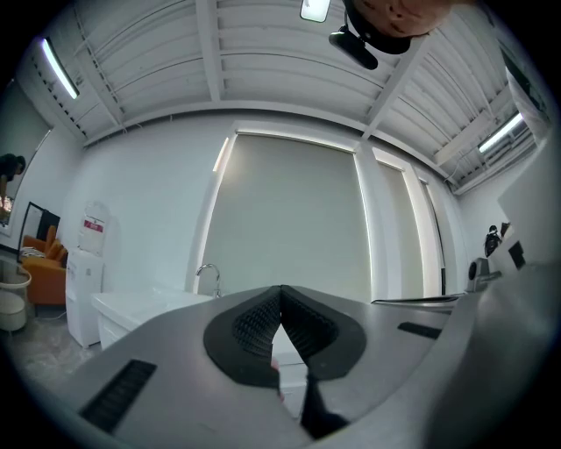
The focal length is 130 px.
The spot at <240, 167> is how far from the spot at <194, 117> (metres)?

Roughly 1.053m

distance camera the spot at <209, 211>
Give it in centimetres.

Roughly 103.9cm

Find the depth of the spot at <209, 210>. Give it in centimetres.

Roughly 103.3cm

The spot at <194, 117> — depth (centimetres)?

Roughly 123.0cm

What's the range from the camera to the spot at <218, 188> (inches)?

Roughly 44.8in

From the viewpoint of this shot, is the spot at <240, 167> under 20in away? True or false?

False

